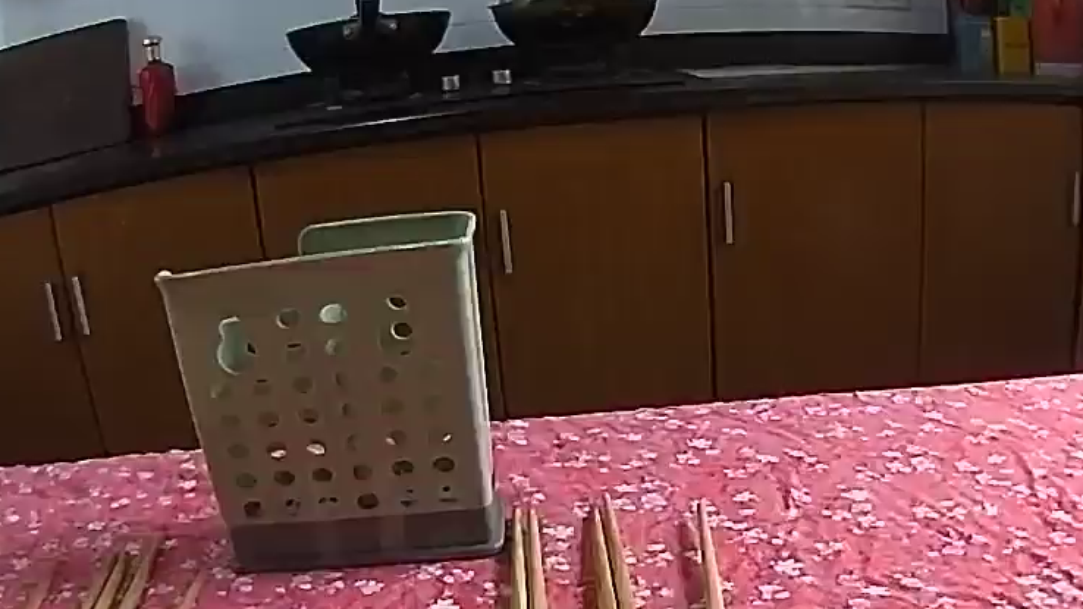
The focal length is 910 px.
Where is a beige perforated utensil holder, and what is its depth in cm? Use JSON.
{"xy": [332, 367], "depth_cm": 35.9}
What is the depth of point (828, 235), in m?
1.56
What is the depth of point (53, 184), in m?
1.32
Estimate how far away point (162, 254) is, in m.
1.39
